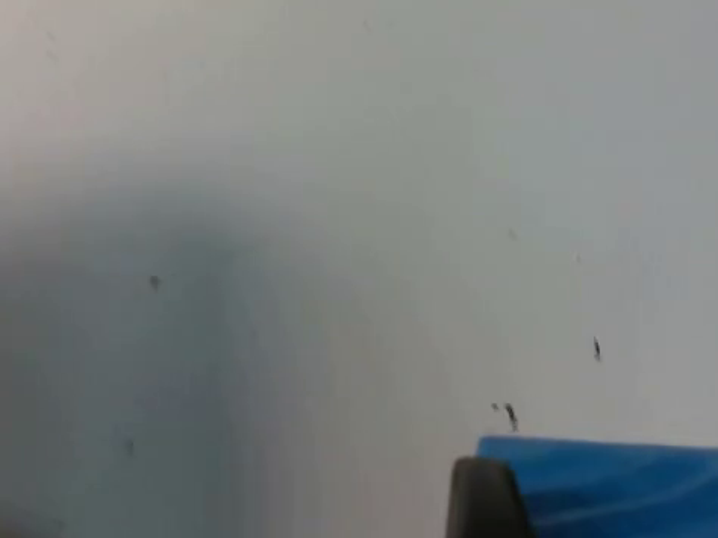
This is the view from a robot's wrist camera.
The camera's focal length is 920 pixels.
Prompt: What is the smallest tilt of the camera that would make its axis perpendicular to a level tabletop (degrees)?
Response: 14

